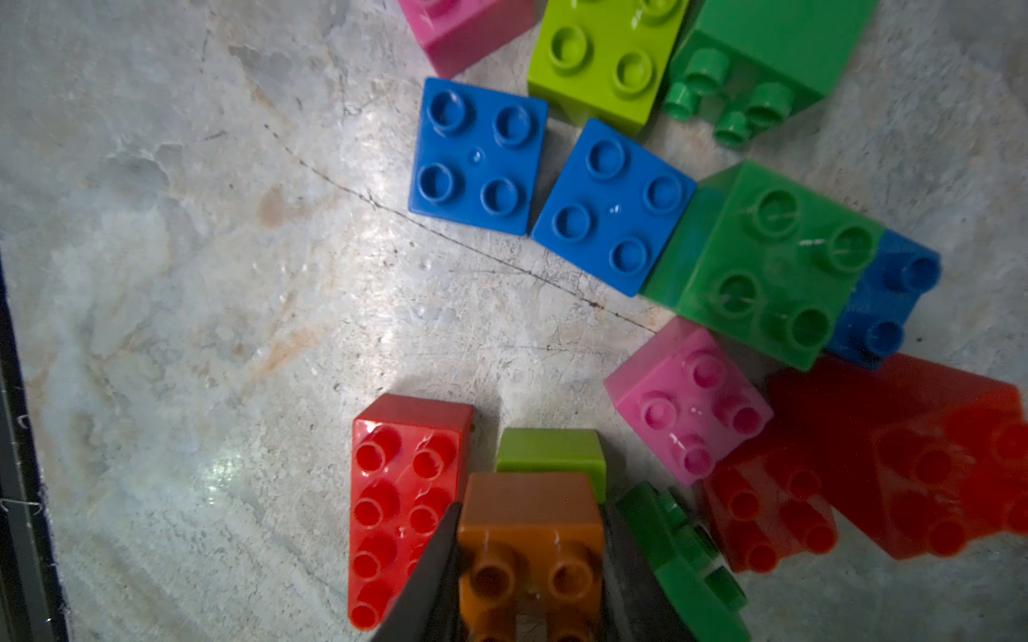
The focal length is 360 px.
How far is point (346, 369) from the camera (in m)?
0.12
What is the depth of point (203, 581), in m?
0.14
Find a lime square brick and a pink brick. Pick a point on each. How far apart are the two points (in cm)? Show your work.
Lime square brick: pixel (533, 449), depth ≈ 10.8 cm
Pink brick: pixel (683, 395), depth ≈ 9.9 cm
Gap in the image plane ≈ 4.4 cm
Depth gap = 10.8 - 9.9 = 0.9 cm
Total distance = √(gap in the image plane² + depth gap²) = √(4.4² + 0.9²) = 4.5 cm
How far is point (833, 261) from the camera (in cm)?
6.9
